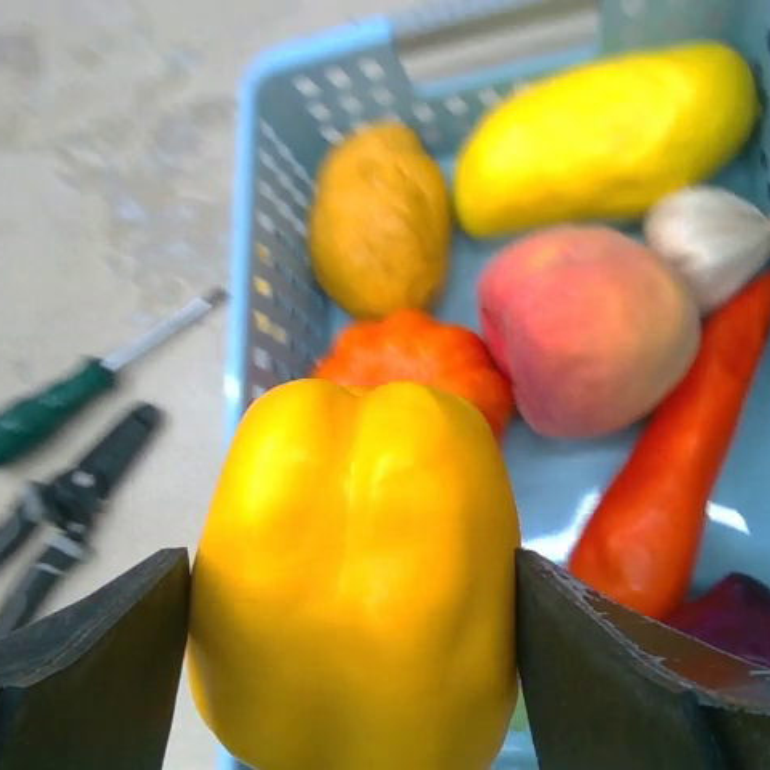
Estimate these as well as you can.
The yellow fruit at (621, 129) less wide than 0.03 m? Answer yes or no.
no
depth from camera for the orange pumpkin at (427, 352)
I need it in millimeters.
263
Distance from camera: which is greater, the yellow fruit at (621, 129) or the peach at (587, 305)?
yellow fruit
